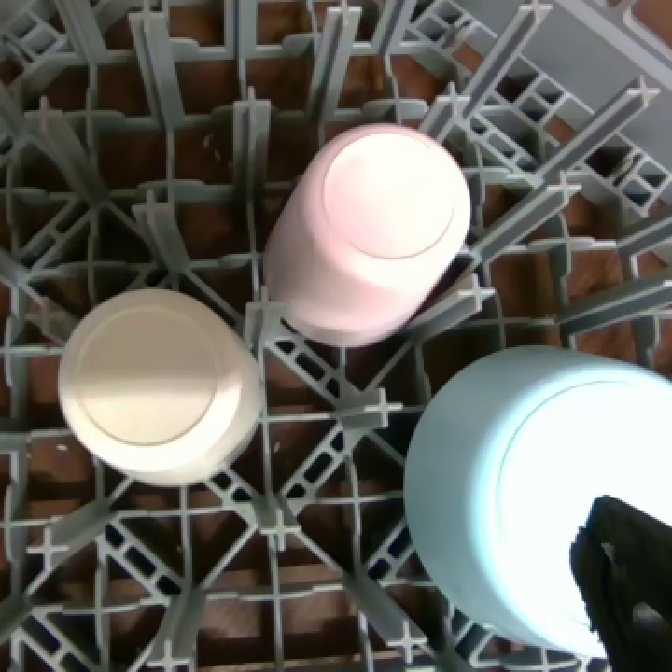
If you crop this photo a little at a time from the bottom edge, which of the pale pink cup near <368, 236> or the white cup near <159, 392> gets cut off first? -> the white cup
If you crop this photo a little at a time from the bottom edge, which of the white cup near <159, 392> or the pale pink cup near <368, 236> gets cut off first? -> the white cup
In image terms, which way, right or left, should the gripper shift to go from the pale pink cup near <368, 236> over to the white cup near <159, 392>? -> left
